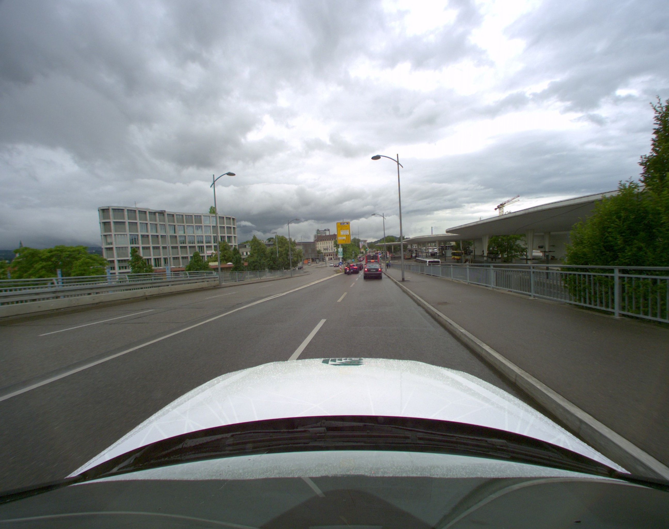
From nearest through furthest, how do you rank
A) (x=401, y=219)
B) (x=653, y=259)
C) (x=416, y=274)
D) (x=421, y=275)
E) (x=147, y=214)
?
(x=653, y=259), (x=401, y=219), (x=421, y=275), (x=416, y=274), (x=147, y=214)

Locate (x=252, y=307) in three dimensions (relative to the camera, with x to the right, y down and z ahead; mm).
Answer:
(-3011, 1503, 8643)

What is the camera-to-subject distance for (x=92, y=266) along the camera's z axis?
47.3 meters

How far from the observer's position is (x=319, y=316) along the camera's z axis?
7.16 metres

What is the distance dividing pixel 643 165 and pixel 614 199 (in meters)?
0.90

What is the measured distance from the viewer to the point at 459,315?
6.08m

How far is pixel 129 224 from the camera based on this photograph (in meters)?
73.8

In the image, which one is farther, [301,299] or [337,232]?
[337,232]

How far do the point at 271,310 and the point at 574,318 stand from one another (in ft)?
24.6

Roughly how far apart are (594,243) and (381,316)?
493 cm

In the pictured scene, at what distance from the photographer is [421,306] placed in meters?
8.43

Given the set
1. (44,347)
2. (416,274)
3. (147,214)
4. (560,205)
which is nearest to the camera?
(44,347)

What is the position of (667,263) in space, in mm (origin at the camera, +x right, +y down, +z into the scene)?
(5413, -1, 4130)

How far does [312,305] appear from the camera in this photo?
8828 millimetres

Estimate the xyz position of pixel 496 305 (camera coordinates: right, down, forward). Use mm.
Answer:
(4246, 1132, 6751)

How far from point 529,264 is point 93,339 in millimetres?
10988

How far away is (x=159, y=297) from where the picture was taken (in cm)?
1322

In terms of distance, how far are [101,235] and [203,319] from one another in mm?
91172

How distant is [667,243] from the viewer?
4093mm

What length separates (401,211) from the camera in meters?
17.1

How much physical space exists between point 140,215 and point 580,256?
97669mm

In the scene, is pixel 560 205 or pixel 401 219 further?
pixel 401 219

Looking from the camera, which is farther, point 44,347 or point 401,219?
point 401,219
